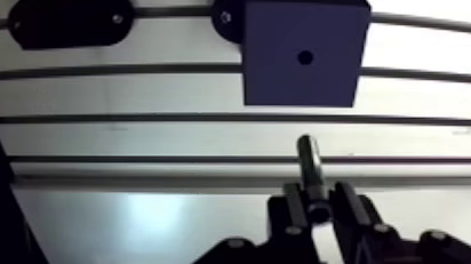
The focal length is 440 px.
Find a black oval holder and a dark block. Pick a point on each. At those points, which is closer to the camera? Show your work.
Black oval holder: at (70, 18), depth ≈ 29.7 cm
Dark block: at (304, 18), depth ≈ 24.6 cm
Depths: 24.6 < 29.7
Answer: dark block
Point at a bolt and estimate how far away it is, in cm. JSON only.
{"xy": [309, 160], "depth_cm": 18.8}
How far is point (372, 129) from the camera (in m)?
0.392
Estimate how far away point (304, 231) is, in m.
0.137
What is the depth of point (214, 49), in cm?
33.7
